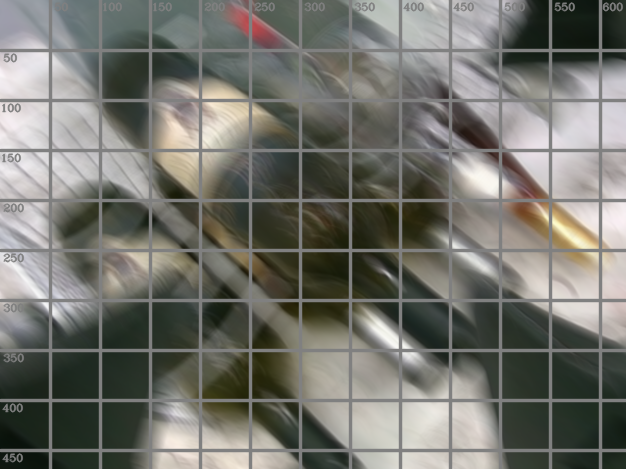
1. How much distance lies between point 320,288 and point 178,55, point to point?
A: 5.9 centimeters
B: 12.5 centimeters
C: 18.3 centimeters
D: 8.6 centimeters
C: 18.3 centimeters
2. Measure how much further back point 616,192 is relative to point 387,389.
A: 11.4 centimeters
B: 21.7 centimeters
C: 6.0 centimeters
C: 6.0 centimeters
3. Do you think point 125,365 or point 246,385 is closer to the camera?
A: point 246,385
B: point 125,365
B: point 125,365
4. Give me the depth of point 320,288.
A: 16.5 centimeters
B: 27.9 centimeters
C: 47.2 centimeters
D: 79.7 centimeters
B: 27.9 centimeters
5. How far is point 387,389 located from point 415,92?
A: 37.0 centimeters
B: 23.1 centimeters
B: 23.1 centimeters
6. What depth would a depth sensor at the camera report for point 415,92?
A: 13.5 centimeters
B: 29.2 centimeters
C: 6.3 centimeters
B: 29.2 centimeters
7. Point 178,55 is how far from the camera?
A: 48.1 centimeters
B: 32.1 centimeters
B: 32.1 centimeters
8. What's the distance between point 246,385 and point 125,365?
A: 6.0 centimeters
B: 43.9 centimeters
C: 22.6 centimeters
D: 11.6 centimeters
C: 22.6 centimeters
